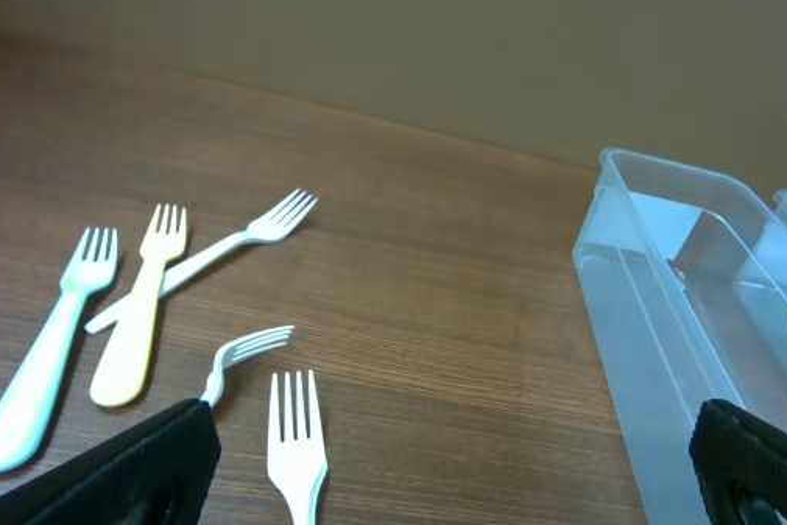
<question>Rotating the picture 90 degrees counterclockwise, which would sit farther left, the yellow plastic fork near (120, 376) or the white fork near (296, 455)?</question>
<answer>The yellow plastic fork.</answer>
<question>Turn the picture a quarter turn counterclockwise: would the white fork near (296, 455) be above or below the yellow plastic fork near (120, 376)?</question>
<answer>Above.</answer>
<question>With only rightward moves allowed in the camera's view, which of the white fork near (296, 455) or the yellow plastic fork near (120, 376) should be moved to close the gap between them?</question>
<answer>The yellow plastic fork.</answer>
